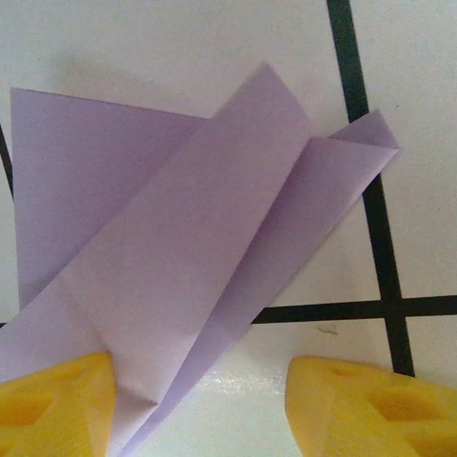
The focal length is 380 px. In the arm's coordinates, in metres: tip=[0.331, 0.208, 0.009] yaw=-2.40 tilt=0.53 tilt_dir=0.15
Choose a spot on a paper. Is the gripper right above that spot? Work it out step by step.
Paper: pixel (144, 205)
Where the gripper would land: (204, 371)
Error right in the image ≈ -0.012 m
Error up in the image ≈ 0.041 m
Image right, in the arm's axes = (cos(yaw), sin(yaw)) = (cos(-2.40), sin(-2.40)) = (-0.737, -0.675)
Image up, in the arm's axes = (-sin(yaw), cos(yaw)) = (0.675, -0.737)
Move = error right × image right + error up × image up = -0.012 × (-0.737, -0.675) + 0.041 × (0.675, -0.737) = (0.037, -0.022) m
New position = tip + move = (0.331, 0.208) + (0.037, -0.022) = (0.368, 0.186) m
Length of the move = √(0.037² + (-0.022)²) = 0.043 m
Lined up (within 0.02 m)? 0.043 ≥ 0.02, so no
